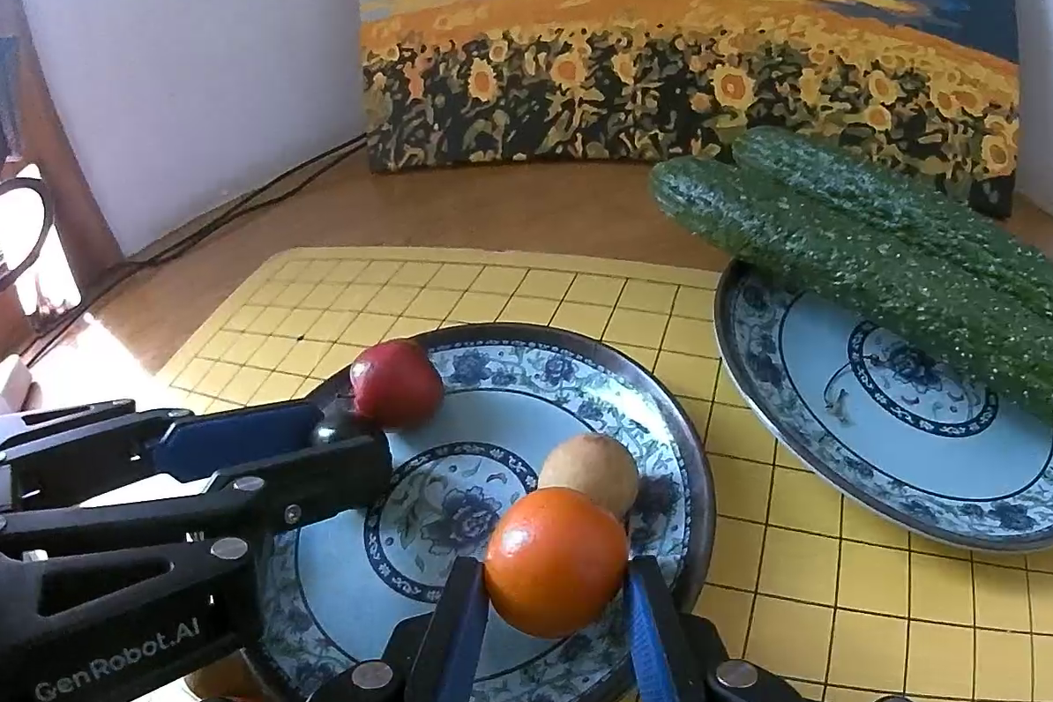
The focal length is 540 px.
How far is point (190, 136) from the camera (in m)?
0.364
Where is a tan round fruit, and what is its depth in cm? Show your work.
Location: (589, 474)
Edge pixels: (550, 452), (637, 489)
Size in pixels = √((637 − 550)² + (489 − 452)²) = 95 px
Physical size ≈ 2.5 cm
Distance from the camera = focal length × physical size / size in pixels = 540 × 2.5 / 95 = 14.2 cm
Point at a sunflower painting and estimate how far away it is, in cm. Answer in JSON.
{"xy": [690, 18], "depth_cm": 26.9}
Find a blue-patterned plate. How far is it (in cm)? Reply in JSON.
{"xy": [646, 406], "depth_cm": 16.7}
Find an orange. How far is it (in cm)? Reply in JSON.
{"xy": [556, 562], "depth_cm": 10.8}
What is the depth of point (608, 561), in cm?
11.1
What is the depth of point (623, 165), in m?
0.335
